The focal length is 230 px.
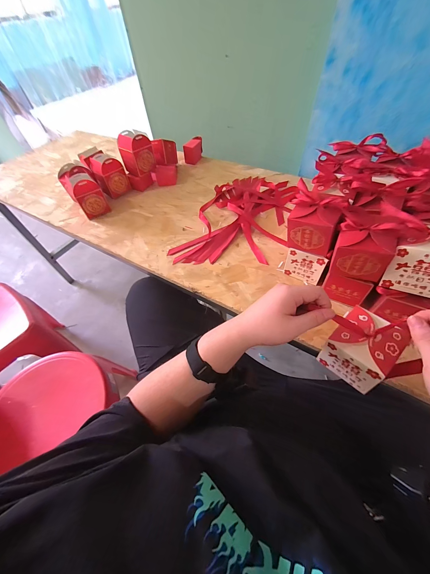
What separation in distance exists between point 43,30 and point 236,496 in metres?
1.928

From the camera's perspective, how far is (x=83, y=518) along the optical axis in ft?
0.519

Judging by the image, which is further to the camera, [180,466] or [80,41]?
[80,41]

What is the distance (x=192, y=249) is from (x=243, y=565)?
0.551 m

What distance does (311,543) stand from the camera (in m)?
0.194

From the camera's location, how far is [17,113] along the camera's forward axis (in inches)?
75.42

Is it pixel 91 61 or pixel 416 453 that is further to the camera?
pixel 91 61

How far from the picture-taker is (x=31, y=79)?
1.400m

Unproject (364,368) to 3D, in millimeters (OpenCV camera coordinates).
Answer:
(204, 112, 310)

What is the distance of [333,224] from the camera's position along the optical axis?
387mm

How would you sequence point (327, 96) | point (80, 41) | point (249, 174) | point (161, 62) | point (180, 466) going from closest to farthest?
point (180, 466), point (327, 96), point (249, 174), point (161, 62), point (80, 41)

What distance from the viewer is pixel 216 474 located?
232 mm

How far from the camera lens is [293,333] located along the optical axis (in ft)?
0.943

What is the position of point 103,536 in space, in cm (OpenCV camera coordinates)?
(-7.5, 16.7, 15.2)

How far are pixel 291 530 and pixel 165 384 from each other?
0.201m

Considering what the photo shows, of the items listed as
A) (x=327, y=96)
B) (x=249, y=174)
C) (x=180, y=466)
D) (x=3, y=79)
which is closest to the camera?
(x=180, y=466)

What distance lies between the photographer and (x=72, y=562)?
0.455 ft

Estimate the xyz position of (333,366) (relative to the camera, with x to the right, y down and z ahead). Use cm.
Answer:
(19.4, 13.0, 37.0)

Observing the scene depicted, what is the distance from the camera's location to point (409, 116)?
23.80 inches

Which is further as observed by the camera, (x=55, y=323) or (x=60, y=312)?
(x=60, y=312)

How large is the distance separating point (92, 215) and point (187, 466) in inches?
29.33

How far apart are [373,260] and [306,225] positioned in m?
0.122
